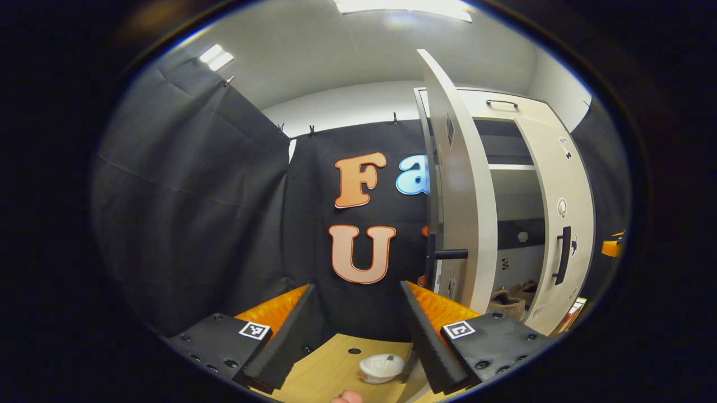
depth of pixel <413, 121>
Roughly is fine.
Approximately 104 cm.
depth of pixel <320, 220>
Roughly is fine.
Approximately 102 cm.
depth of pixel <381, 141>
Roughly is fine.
Approximately 106 cm.
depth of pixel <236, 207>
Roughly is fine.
Approximately 65 cm.
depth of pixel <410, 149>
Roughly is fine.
Approximately 99 cm.
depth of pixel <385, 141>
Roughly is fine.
Approximately 105 cm.
